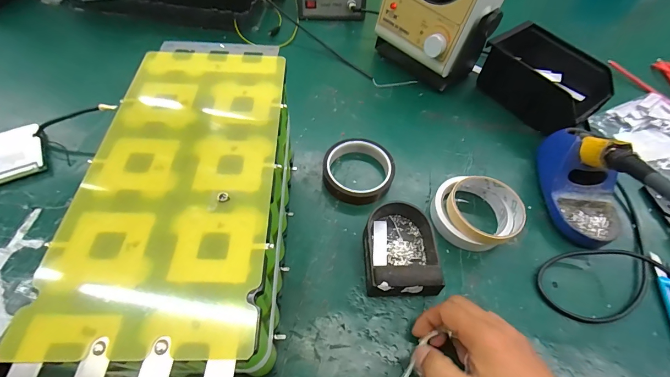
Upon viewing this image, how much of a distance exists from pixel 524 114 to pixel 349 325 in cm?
40.5

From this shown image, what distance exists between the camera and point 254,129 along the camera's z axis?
11.16 inches

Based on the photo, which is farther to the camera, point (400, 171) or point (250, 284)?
point (400, 171)

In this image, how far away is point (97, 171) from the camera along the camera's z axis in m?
0.249

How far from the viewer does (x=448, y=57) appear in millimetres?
468

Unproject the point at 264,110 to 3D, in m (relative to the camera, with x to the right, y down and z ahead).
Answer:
(-0.064, -0.071, 0.296)

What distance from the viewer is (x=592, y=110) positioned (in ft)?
1.560

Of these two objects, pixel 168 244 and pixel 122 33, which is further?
pixel 122 33

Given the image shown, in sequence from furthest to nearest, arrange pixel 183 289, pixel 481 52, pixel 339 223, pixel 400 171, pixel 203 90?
pixel 481 52, pixel 400 171, pixel 339 223, pixel 203 90, pixel 183 289

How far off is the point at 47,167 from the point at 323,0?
0.512 metres

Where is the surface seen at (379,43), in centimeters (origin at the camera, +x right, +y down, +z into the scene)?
(7.8, -25.3, 56.9)

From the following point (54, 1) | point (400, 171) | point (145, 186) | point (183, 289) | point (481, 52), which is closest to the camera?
point (183, 289)

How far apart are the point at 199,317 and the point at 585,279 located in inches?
16.04

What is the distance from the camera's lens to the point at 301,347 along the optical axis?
0.317 metres

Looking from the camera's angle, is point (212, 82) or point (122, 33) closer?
point (212, 82)

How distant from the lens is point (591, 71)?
482 mm

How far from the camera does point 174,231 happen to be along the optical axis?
227mm

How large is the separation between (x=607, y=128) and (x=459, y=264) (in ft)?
1.117

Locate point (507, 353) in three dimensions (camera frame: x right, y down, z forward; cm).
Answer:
(13.2, 12.7, 25.1)

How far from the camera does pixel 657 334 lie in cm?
34.2

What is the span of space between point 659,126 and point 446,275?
16.87 inches

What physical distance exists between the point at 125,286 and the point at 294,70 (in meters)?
0.422

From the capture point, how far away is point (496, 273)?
1.214 feet
